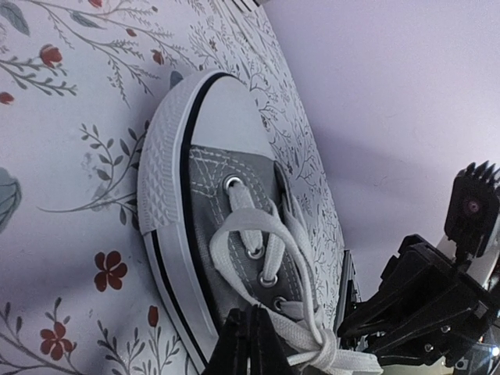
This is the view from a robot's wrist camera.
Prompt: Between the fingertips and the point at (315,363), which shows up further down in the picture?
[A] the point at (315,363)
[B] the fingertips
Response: [A] the point at (315,363)

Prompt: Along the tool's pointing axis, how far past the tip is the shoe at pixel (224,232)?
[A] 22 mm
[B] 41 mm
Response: [A] 22 mm

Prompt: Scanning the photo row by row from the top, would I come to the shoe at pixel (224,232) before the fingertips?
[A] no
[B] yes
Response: [B] yes

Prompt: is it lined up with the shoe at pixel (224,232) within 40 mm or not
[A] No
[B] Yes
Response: [B] Yes

